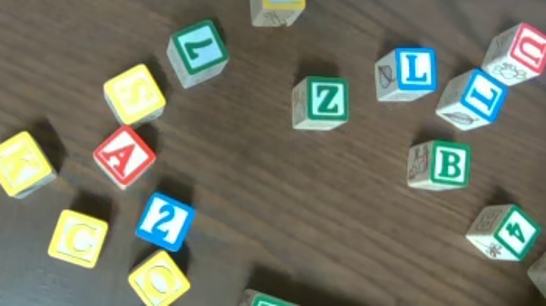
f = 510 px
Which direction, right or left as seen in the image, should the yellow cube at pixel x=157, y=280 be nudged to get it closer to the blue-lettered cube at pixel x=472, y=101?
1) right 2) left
1
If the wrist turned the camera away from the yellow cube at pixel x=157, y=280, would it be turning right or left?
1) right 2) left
1
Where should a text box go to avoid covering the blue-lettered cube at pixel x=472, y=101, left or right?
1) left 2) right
1
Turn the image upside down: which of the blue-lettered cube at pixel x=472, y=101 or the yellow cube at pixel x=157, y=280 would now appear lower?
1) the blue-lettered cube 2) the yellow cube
1
